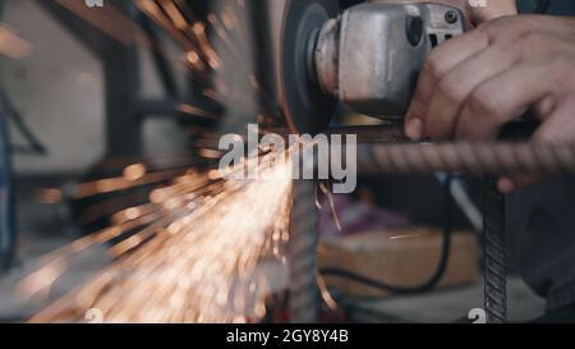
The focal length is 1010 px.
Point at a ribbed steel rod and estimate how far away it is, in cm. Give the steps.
Position in the image: (495, 253)
Edges: (492, 178), (497, 322)
Size in pixels = √((497 − 492)² + (322 − 178)²) = 144 px
True size ≈ 12.5 cm
Distance from the camera = focal length × true size / size in pixels = 1010 × 12.5 / 144 = 87.7 cm
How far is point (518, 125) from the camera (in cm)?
78.8
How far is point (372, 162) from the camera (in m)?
0.626
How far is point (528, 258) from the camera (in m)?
1.058
